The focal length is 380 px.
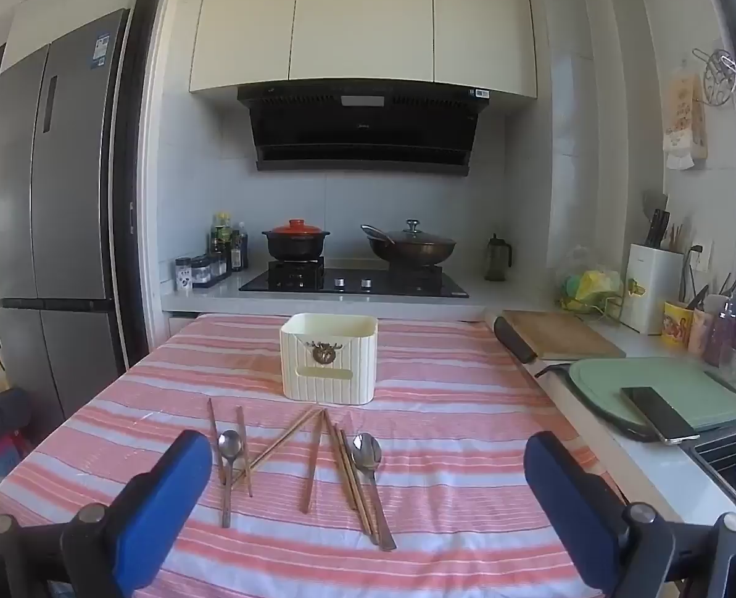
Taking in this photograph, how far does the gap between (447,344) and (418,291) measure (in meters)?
0.349

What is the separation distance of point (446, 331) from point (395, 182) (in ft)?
2.663

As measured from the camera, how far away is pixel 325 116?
1336 millimetres

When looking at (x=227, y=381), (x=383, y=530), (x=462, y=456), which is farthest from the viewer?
(x=227, y=381)

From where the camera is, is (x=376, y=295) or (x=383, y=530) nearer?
(x=383, y=530)

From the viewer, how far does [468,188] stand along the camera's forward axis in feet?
5.183

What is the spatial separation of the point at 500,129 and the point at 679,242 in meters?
0.962

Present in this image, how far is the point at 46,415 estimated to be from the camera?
3.898 ft

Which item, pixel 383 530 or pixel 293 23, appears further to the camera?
pixel 293 23

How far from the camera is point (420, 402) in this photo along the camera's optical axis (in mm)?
651

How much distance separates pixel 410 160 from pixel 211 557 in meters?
1.478

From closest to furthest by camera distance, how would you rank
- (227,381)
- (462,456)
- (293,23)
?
(462,456)
(227,381)
(293,23)

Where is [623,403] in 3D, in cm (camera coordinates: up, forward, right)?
(-15.8, 47.8, 40.0)

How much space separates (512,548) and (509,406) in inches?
13.33

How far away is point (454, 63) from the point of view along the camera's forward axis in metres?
1.115

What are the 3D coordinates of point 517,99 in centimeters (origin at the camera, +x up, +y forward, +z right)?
(74.7, 119.3, 55.1)

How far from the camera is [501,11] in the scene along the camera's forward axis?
1.052m

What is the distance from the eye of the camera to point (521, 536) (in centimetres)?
33.7

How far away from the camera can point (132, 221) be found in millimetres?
980

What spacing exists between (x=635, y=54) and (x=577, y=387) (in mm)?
1121

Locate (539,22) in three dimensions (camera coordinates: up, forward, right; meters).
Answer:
(1.021, 1.007, 0.622)

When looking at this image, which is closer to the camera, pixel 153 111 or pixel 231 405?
pixel 231 405

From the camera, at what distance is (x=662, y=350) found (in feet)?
2.454
